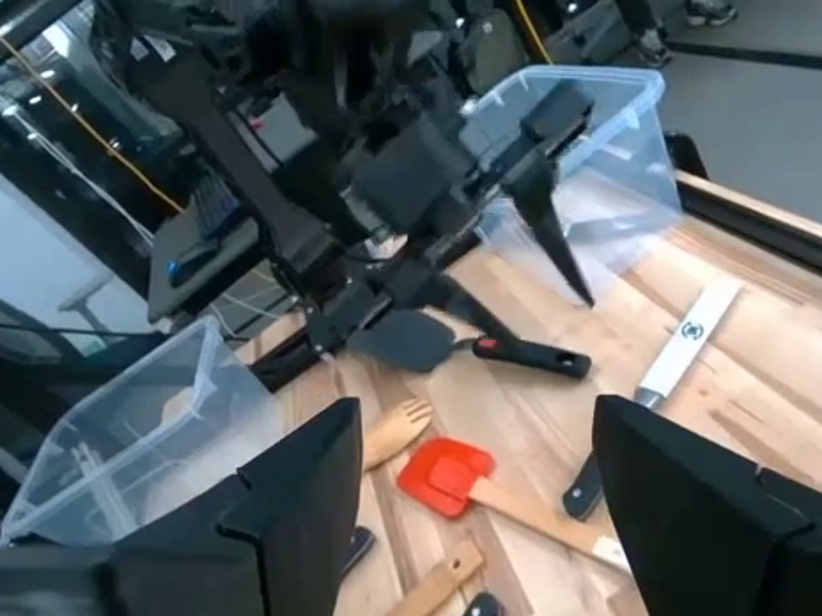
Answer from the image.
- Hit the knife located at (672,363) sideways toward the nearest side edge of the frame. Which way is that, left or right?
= right
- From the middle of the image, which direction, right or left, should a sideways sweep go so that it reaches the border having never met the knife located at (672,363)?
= left
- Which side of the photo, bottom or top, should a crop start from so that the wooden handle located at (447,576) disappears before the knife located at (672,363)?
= bottom
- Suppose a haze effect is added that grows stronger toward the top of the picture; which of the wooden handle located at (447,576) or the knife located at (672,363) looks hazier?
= the knife
